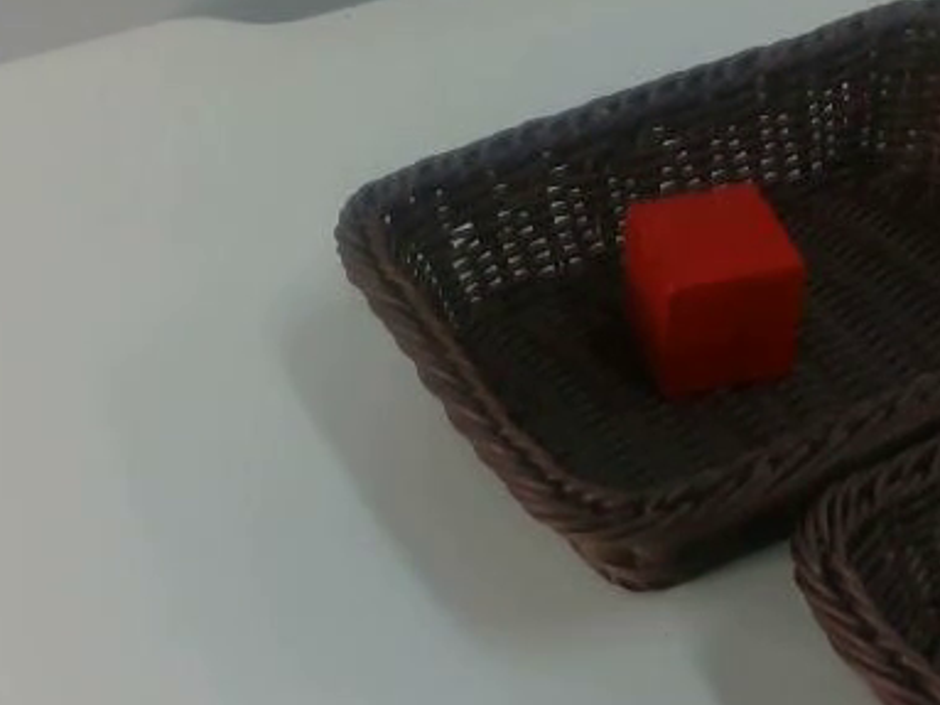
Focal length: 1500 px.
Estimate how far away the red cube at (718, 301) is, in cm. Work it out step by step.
Actual size ≈ 6.8 cm
Edge pixels: (698, 193), (735, 384)
Size in pixels = √((735 - 698)² + (384 - 193)²) = 195 px
Distance from the camera = focal length × actual size / size in pixels = 1500 × 6.8 / 195 = 52.3 cm
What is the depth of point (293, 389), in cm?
56.8
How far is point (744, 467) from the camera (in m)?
0.45
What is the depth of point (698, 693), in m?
0.47
